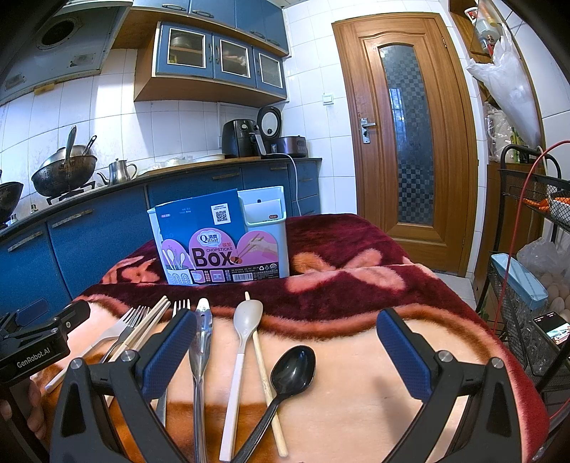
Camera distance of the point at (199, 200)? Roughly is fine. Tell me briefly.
Roughly 24 cm.
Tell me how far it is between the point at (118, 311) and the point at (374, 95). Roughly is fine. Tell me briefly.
approx 161 cm
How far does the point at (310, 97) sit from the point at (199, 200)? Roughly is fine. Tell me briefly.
About 158 cm apart.
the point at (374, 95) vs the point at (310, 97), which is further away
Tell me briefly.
Farther: the point at (310, 97)
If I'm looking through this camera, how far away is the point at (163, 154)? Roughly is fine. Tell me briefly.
Estimated at 107 cm.
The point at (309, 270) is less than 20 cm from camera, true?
nope
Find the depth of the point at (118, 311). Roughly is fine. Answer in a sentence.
That's 22 cm.
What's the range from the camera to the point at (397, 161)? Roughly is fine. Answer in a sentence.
The camera is 120 cm from the point at (397, 161).
